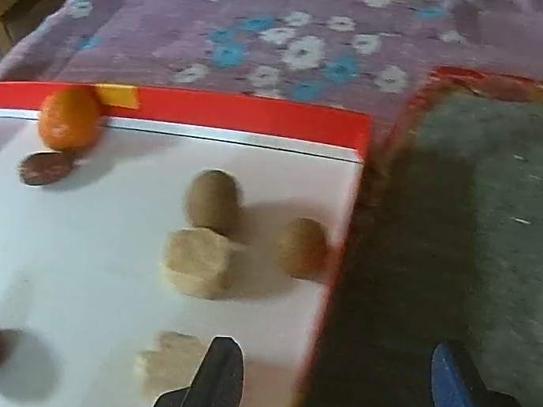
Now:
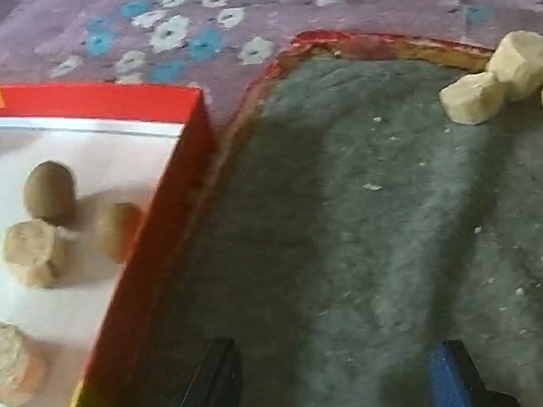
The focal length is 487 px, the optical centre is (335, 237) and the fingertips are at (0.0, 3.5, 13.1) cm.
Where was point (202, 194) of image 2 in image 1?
[366, 217]
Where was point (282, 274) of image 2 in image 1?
[453, 297]
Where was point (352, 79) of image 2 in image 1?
[495, 118]
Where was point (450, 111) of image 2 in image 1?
out of view
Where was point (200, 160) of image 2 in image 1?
[367, 183]
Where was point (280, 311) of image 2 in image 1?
[454, 331]
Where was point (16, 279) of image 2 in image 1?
[173, 288]
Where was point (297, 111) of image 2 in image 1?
[448, 144]
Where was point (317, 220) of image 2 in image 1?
[478, 248]
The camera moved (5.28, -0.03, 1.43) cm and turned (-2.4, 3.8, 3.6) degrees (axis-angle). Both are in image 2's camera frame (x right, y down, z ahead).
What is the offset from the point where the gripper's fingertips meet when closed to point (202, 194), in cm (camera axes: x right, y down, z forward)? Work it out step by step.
Match in image 1: (366, 217)
Lens distortion: small
With the camera's turn undone = (366, 217) rotated by (2.4, -3.8, -3.6) degrees = (332, 196)
Disparity in x = 332 - 202 = 130 px
Pixels from centre = 332 - 335 = -3 px
Depth = (focal length * move right - pixels from centre * move ahead) / disparity = (487 * 5.28 - (-3) * 1.43) / 130 = (2571.36 - (-4.29)) / 130 = 2575.65 / 130 = 19.8 cm
Right of the camera ≈ -5.6 cm
Down from the camera ≈ -1.8 cm
Offset = (right, down, depth) - fingertips = (-5.6, -1.8, 19.8) - (0.0, 3.5, 13.1) = (-5.6, -5.3, 6.7) cm
Between the fingers? no
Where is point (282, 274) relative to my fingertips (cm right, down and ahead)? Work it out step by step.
Match in image 1: (453, 297)
Lens distortion: small
With the camera's turn undone = (453, 297) rotated by (2.4, -3.8, -3.6) degrees = (422, 269)
Disparity in x = 422 - 282 = 140 px
Pixels from centre = 422 - 335 = 87 px
Depth = (focal length * move right - pixels from centre * move ahead) / disparity = (487 * 5.28 - 87 * 1.43) / 140 = (2571.36 - 124.41) / 140 = 2446.95 / 140 = 17.5 cm
Right of the camera = (x - centre x) * depth / focal length = (282 - 335) * 17.5 / 487 = -1.9 cm
Down from the camera = (y - centre y) * depth / focal length = (274 - 237) * 17.5 / 487 = 1.3 cm
Offset = (right, down, depth) - fingertips = (-1.9, 1.3, 17.5) - (0.0, 3.5, 13.1) = (-1.9, -2.2, 4.4) cm
Between the fingers? no
